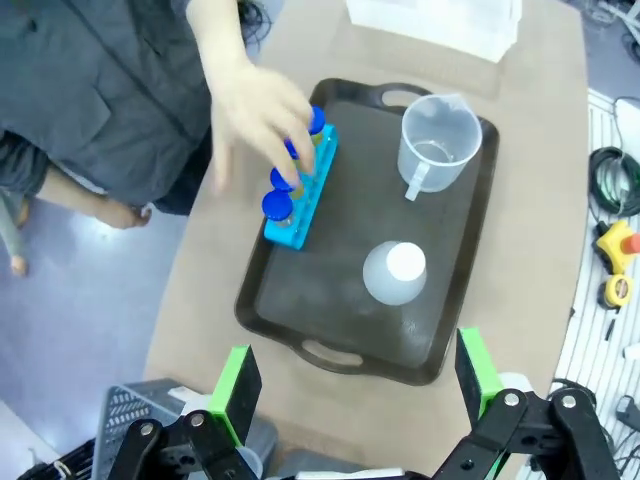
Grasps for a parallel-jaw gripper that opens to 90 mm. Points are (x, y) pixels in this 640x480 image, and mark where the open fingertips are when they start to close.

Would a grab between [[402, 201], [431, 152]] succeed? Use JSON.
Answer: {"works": true}

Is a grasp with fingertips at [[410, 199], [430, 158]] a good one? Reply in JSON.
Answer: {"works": true}

